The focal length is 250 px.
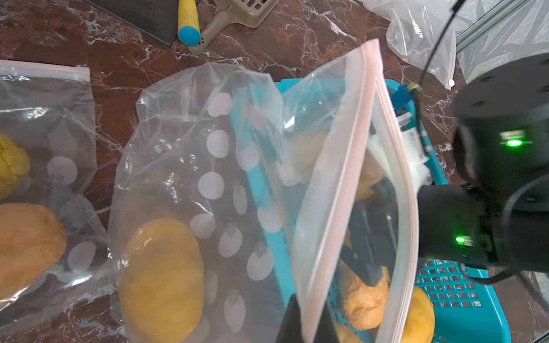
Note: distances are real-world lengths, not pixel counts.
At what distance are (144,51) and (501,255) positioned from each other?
0.41m

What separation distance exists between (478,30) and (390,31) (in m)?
0.40

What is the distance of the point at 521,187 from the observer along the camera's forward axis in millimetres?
117

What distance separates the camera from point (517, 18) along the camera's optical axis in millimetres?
573

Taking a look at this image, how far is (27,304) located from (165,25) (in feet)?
1.02

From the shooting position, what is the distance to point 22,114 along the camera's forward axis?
0.881 feet

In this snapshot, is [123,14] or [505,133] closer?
[505,133]

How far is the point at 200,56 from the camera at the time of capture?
0.36 metres

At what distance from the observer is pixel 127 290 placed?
0.780 ft

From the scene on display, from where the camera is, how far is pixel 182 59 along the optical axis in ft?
1.16

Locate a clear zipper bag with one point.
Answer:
(221,191)

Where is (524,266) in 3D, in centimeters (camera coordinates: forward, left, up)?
(14.3, -15.9, -5.7)

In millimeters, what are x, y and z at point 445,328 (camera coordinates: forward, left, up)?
(322, -232, -199)

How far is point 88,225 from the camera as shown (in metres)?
0.27

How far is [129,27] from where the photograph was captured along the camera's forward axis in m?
0.34

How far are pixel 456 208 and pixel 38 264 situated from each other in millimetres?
307

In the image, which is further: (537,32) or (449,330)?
(537,32)

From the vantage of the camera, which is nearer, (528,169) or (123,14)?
(528,169)
